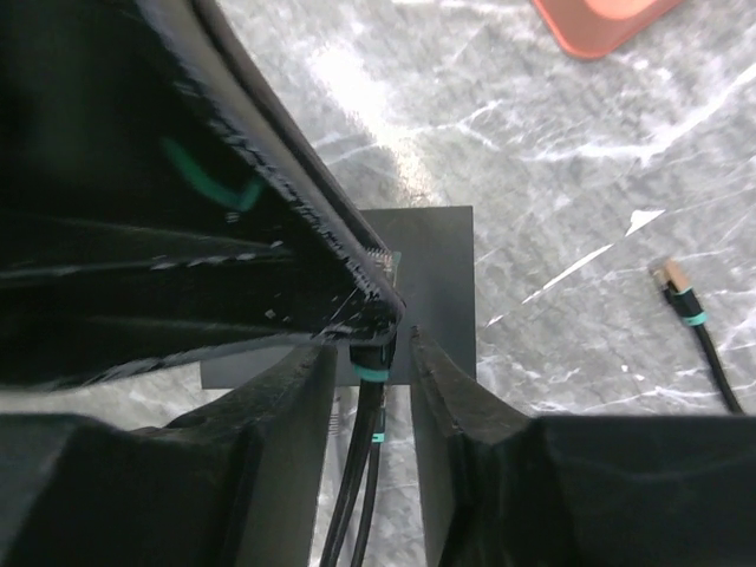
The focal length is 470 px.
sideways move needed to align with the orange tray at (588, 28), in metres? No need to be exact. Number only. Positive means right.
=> +0.11
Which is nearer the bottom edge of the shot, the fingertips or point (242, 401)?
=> point (242, 401)
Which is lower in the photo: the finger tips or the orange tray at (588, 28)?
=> the finger tips
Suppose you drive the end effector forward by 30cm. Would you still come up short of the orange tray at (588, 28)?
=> no
